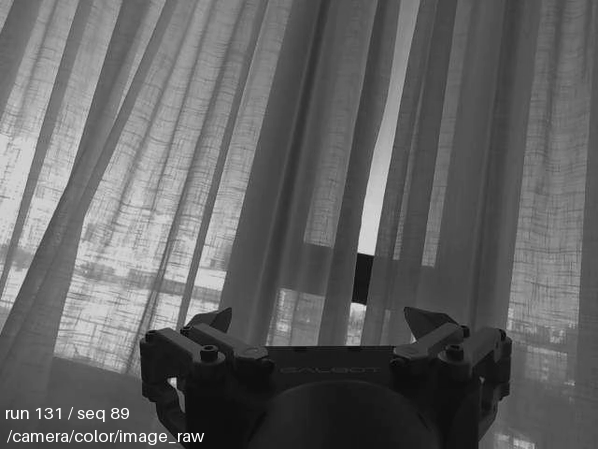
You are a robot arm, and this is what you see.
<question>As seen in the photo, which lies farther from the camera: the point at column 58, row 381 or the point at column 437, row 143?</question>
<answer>the point at column 437, row 143</answer>
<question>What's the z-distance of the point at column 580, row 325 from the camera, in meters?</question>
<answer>2.16 meters</answer>
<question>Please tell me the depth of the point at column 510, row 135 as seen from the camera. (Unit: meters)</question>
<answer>2.61 meters</answer>
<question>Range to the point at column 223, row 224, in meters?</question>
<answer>2.53 meters</answer>
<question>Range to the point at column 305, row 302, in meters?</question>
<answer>2.55 meters</answer>
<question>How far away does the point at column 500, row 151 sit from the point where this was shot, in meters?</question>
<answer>2.62 meters</answer>
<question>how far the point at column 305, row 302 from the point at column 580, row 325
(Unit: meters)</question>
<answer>1.67 meters</answer>
